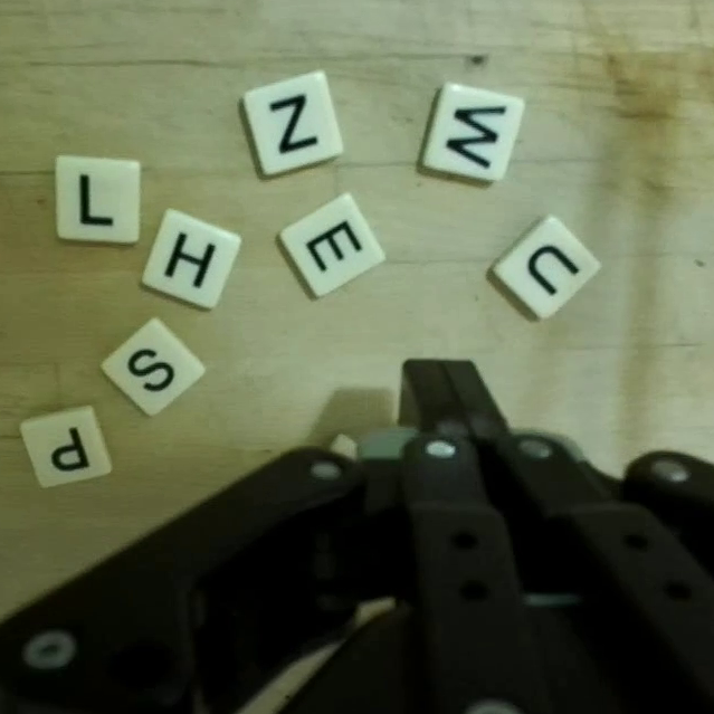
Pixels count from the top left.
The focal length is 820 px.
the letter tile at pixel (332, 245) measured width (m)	0.020
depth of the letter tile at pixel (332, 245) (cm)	19.1
